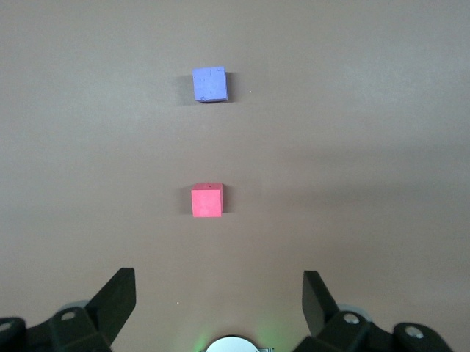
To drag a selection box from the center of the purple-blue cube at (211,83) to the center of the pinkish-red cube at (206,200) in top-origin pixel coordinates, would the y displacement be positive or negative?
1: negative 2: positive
2
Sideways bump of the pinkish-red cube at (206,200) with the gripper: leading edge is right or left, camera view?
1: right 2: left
2
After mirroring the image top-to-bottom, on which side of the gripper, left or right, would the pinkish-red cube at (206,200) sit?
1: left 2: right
1
